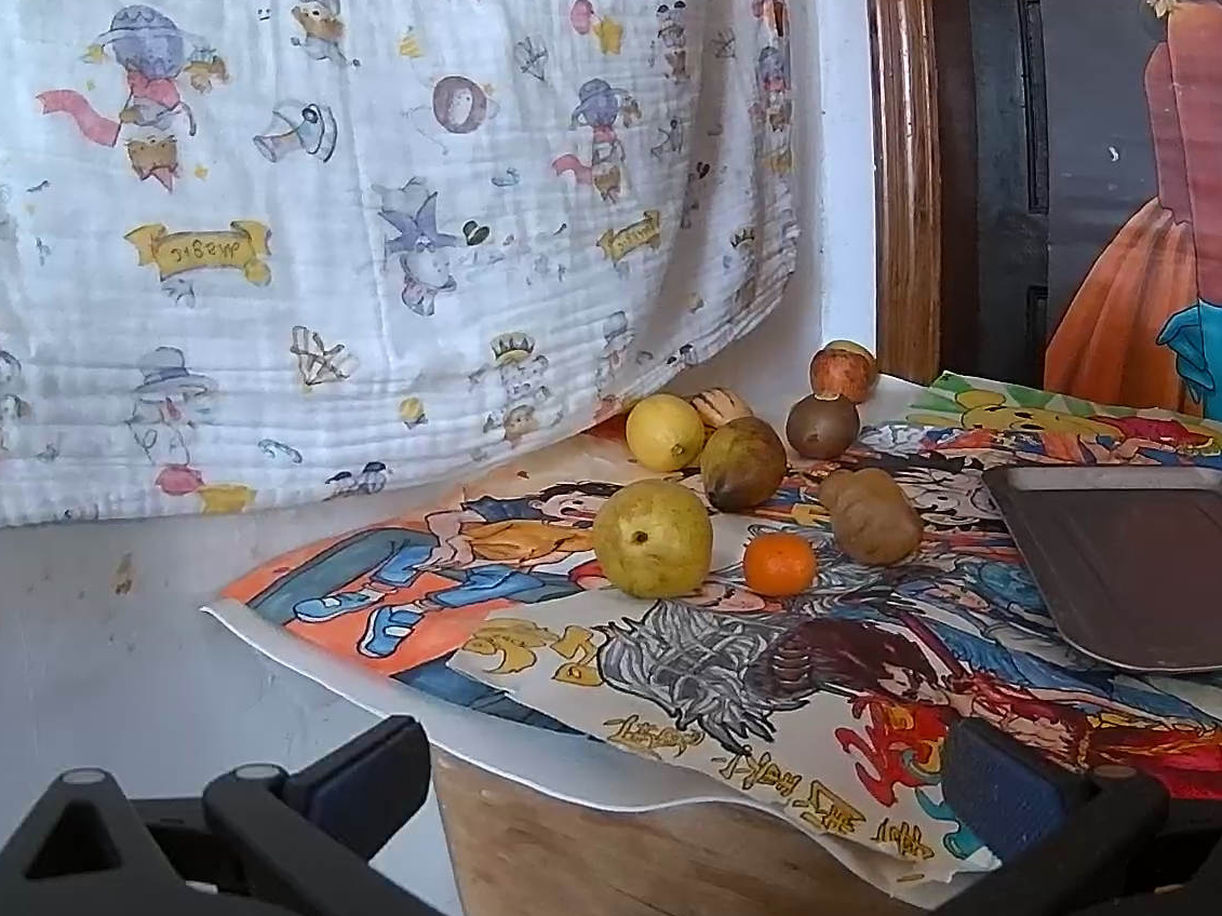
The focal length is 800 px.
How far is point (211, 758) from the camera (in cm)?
35.5
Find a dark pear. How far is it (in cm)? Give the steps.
Pixel: (742, 462)
Endpoints: (719, 428), (764, 502)
Apparent span = √((764 - 719)² + (502 - 428)²) = 87 px
Physical span ≈ 5.1 cm
Distance = focal length · physical span / apparent span = 800 · 5.1 / 87 = 46.9 cm
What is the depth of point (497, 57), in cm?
39.3
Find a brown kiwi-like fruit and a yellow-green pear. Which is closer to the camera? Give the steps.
Brown kiwi-like fruit: at (871, 515), depth ≈ 37.9 cm
Yellow-green pear: at (652, 538), depth ≈ 33.1 cm
Comparison: 33.1 < 37.9
Closer to the camera: yellow-green pear
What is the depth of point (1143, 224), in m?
0.869
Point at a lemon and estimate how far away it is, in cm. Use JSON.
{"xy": [663, 430], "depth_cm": 54.9}
